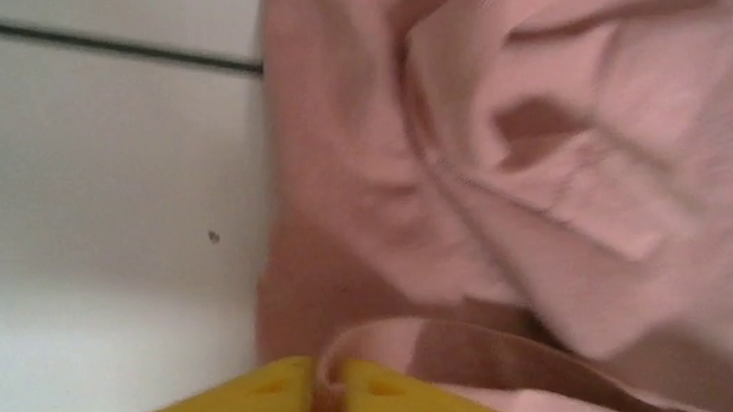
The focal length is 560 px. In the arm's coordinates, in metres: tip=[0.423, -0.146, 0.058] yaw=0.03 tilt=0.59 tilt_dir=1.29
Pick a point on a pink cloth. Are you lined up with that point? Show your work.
Pink cloth: pixel (518, 33)
Spot straight below the gripper: (289, 340)
Offset right in the picture ≈ 0.058 m
Offset up in the picture ≈ 0.077 m
Picture right, in the arm's axes = (cos(yaw), sin(yaw)) = (cos(0.03), sin(0.03)) = (1.000, 0.030)
Picture up, in the arm's axes = (-sin(yaw), cos(yaw)) = (-0.030, 1.000)
Move = offset right * picture right + offset up * picture up = 0.058 * (1.000, 0.030) + 0.077 * (-0.030, 1.000) = (0.056, 0.079) m
Goal = tip + move = (0.423, -0.146) + (0.056, 0.079) = (0.479, -0.067) m
Distance to move = sqrt(0.056^2 + 0.079^2) = 0.097 m
Lined up (within 0.02 m)? 0.097 >= 0.02, so no
